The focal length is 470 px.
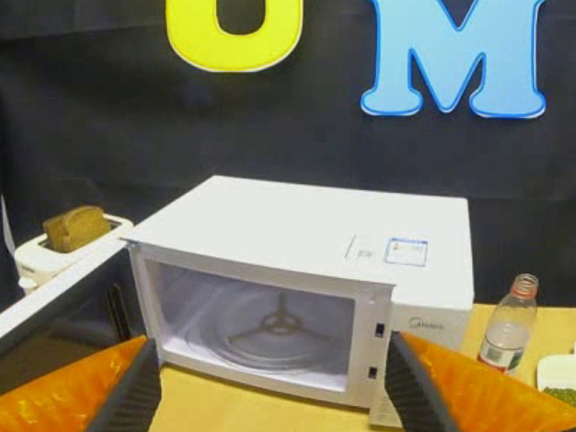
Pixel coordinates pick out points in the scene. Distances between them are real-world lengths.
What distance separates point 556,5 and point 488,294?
2.109ft

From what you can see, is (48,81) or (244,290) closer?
(244,290)

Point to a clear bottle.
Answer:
(511, 324)

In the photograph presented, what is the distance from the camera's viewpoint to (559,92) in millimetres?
701

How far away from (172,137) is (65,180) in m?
0.279

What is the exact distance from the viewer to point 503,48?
0.702 metres

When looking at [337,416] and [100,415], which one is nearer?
[100,415]

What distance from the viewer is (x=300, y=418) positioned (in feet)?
1.774

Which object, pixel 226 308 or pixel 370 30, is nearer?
pixel 226 308

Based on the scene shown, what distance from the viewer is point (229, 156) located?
90.8 centimetres

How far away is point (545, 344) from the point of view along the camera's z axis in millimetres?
635

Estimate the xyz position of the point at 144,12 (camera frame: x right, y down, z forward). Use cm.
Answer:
(-29.7, -46.8, 83.0)

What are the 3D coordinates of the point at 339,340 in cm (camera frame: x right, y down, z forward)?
(7.0, 19.5, 60.9)

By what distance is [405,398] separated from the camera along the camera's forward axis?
0.131 metres

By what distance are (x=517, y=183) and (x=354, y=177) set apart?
311 mm

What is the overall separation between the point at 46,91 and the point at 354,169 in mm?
700

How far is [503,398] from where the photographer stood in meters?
0.106

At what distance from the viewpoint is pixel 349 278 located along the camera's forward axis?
45.1 cm
